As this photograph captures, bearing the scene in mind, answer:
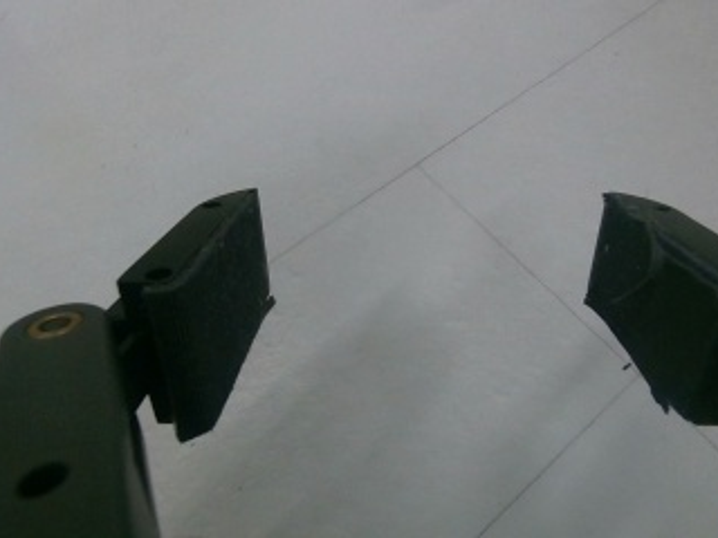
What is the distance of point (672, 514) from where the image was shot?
0.357 feet

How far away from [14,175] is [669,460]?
215mm

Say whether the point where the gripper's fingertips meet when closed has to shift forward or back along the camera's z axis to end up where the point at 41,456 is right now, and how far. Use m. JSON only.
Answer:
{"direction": "back", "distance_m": 0.054}

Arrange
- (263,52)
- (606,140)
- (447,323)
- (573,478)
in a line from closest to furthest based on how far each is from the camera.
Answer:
(573,478), (447,323), (606,140), (263,52)

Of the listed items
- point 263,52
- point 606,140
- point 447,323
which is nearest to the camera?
point 447,323

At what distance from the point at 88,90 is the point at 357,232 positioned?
120 mm

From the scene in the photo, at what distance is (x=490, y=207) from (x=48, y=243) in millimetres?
138

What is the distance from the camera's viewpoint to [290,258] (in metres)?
0.149

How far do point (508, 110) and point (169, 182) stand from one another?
119mm

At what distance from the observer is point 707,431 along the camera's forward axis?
117 mm

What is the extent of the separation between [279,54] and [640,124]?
0.449 ft

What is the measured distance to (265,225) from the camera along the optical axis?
15.6cm

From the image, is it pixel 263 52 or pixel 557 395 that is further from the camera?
pixel 263 52

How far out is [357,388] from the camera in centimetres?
12.9

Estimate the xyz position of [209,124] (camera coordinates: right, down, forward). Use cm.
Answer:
(-5.3, -5.1, 17.7)

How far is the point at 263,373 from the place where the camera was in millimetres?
133

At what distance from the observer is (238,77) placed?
0.616 ft

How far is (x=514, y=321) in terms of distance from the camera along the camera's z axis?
0.134 m

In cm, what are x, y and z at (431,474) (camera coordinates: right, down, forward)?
(1.8, 5.0, 11.8)

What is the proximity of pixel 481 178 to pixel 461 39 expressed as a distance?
6.9 cm

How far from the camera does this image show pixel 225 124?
17.7 centimetres

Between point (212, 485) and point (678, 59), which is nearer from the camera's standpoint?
point (212, 485)

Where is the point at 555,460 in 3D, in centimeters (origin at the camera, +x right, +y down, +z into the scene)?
(4.9, 4.8, 11.7)

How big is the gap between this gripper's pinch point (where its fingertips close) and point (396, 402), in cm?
4.4

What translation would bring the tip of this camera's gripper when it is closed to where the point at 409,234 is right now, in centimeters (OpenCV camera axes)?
(0.3, -0.6, 4.3)

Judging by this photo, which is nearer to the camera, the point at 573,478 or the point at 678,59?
the point at 573,478

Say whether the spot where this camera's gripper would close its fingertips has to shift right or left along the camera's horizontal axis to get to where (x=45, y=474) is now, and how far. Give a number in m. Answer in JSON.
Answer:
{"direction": "left", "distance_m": 0.045}
